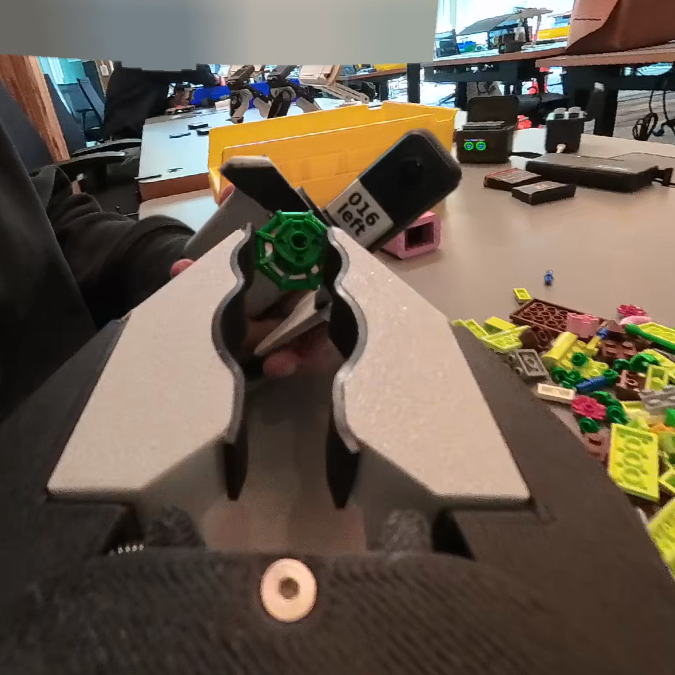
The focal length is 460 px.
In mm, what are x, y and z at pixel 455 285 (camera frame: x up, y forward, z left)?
(48, 379, -90)

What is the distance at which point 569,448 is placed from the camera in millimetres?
77

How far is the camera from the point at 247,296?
242 millimetres

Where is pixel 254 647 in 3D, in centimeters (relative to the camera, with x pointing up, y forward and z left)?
(-3.0, 5.0, 0.9)

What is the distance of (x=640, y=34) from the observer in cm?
192.1

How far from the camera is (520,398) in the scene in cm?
8.4

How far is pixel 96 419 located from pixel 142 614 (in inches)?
1.26

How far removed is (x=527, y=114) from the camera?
2829 millimetres

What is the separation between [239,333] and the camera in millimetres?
105

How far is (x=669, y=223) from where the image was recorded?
1.463ft

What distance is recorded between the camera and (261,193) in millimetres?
184

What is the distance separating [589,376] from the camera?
27.1 centimetres

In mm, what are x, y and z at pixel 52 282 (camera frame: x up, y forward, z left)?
(35, 254, 170)
